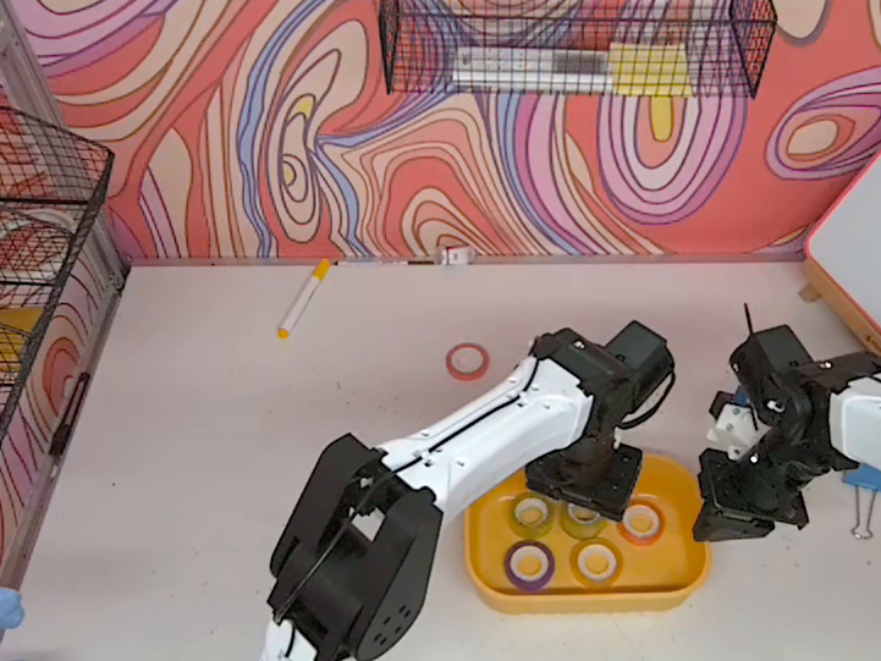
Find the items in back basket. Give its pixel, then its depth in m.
(499, 70), 0.833 m
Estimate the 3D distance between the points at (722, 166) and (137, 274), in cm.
80.7
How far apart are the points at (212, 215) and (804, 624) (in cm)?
88.9
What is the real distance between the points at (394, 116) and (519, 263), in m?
0.280
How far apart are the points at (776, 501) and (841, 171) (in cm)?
54.1
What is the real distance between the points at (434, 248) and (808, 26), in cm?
54.6
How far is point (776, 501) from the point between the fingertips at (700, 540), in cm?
12.6
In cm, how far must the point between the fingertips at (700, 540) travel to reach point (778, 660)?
13.7
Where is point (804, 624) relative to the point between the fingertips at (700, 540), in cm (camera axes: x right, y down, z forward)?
10.8, 8.8, 1.0
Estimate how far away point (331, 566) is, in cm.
58.5
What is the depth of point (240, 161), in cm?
114.1
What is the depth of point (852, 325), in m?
1.093
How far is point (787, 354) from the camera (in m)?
0.781
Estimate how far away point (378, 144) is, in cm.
112.8
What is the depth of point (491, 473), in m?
0.624
